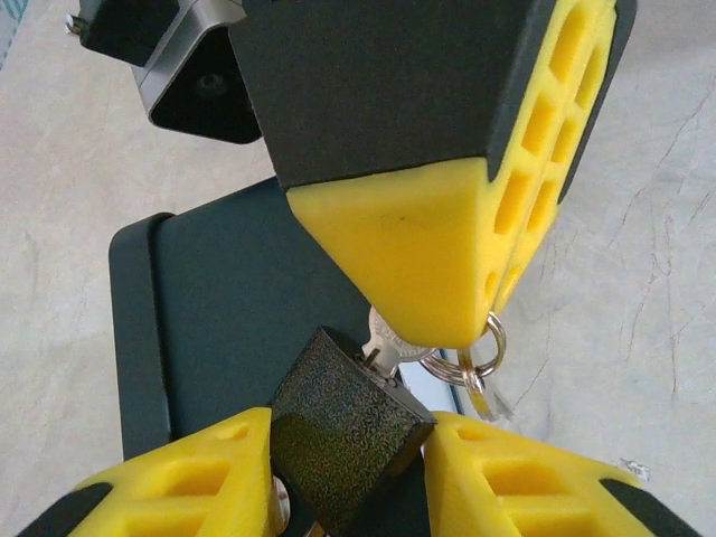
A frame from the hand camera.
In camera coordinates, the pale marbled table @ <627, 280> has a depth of 19.5 centimeters.
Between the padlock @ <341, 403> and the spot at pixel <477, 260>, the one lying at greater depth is the padlock @ <341, 403>.
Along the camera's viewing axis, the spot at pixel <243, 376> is 10.8 centimeters out.
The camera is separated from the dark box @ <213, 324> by 11.6 centimeters.
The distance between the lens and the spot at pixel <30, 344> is 31.5 centimeters.
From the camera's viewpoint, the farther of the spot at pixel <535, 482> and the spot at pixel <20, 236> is the spot at pixel <20, 236>.
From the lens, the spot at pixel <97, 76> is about 35.1 centimeters away.
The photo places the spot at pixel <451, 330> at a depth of 7.6 centimeters.
